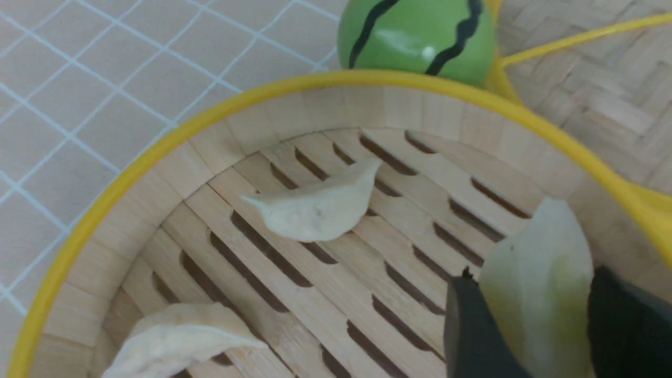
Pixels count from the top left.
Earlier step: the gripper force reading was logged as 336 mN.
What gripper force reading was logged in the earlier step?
The logged gripper force reading was 336 mN.
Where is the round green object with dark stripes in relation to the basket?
It is next to the basket, just outside its yellow rim.
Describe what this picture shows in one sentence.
Dark gripper fingers are at a pale, dumpling-like piece in a slatted round basket that holds other similar pieces, with a tiled surface and a green striped object beyond it.
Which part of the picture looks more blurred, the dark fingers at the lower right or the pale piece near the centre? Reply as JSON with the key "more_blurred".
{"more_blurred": "dark fingers at the lower right"}
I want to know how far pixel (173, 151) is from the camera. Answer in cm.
Approximately 20.1 centimeters
